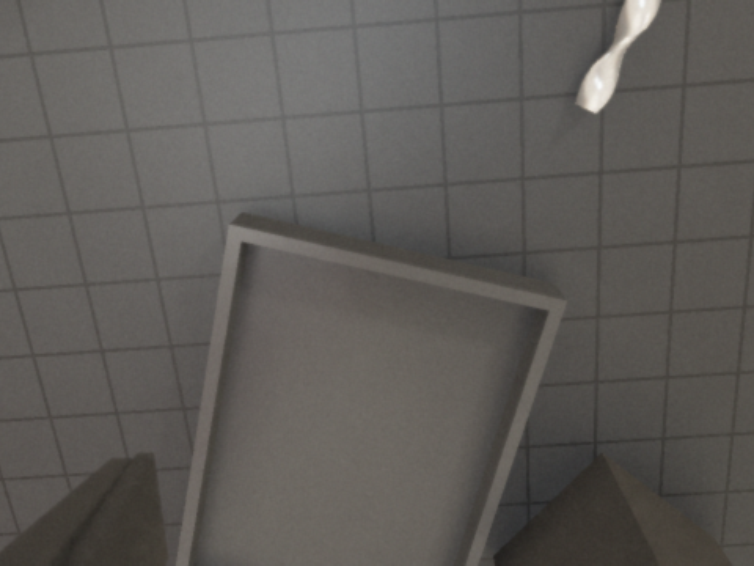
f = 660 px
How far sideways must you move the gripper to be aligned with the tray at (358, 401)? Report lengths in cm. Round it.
It comes to 2 centimetres to the left.

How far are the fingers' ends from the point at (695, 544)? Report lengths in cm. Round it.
13 centimetres in a straight line.

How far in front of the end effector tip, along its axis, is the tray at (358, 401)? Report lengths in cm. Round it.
Estimated 10 centimetres.

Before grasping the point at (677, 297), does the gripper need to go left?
no

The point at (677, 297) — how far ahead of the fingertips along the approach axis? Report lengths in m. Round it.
Roughly 0.10 metres ahead of the tips.

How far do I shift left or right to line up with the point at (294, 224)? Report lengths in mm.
Probably 39 millimetres to the left.

